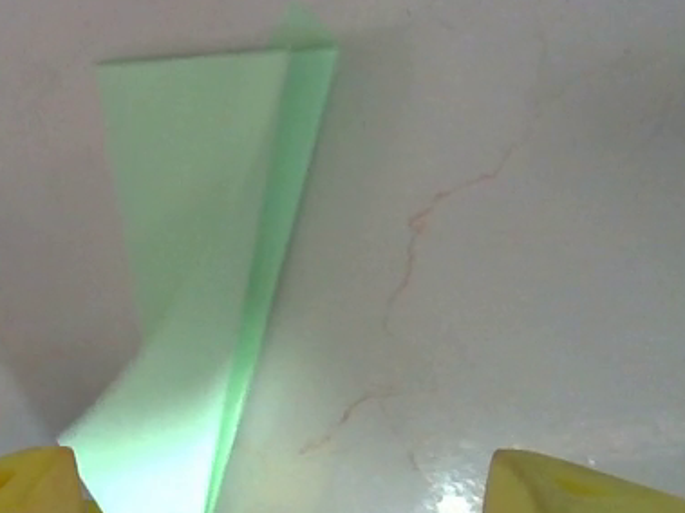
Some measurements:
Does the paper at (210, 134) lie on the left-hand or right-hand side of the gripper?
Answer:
left
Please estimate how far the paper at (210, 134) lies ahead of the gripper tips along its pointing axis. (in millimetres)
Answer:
102
